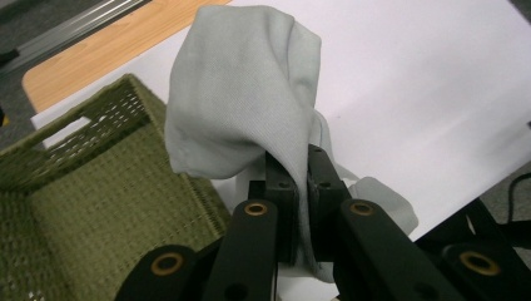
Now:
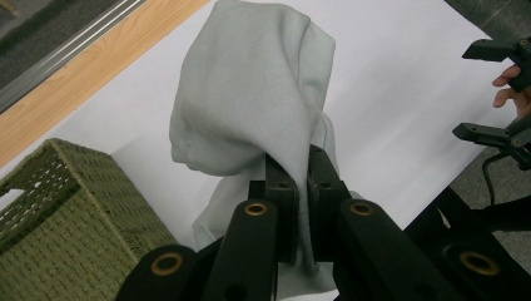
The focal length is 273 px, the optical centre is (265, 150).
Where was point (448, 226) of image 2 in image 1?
[474, 232]
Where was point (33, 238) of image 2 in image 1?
[83, 171]
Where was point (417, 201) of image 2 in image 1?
[458, 198]
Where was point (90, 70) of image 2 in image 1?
[155, 21]
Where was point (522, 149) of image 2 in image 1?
out of view
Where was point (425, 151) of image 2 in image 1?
[472, 151]
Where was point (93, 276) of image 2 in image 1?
[136, 216]
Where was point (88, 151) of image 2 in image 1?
[152, 94]
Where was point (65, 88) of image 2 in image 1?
[129, 34]
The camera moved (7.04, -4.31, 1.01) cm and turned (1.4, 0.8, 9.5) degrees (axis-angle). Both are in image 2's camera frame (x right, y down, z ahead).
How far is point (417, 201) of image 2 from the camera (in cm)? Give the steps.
Match in image 1: (458, 198)
Lens distortion: small
Without the rotation = (458, 198) rotated by (-1.4, -0.8, -9.5) degrees = (459, 172)
Parallax in x = 459 − 417 = 42 px
Pixels from centre = 459 − 265 = 194 px
Depth = (focal length × move right − pixels from centre × move ahead) / parallax = (273 × 7.04 − 194 × 1.01) / 42 = (1921.92 − 195.94) / 42 = 1725.98 / 42 = 41.1 cm
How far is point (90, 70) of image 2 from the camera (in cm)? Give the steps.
Match in image 1: (155, 21)
Lens distortion: small
Without the rotation = (155, 21) rotated by (-1.4, -0.8, -9.5) degrees = (133, 48)
Parallax in x = 133 − 90 = 43 px
Pixels from centre = 133 − 265 = -132 px
Depth = (focal length × move right − pixels from centre × move ahead) / parallax = (273 × 7.04 − (-132) × 1.01) / 43 = (1921.92 − (-133.32)) / 43 = 2055.24 / 43 = 47.8 cm
